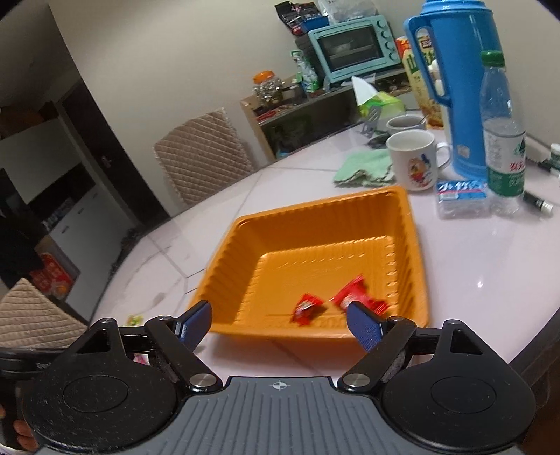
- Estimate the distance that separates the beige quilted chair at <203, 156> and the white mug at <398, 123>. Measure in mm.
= 1005
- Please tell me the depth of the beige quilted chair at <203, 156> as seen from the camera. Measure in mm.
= 1236
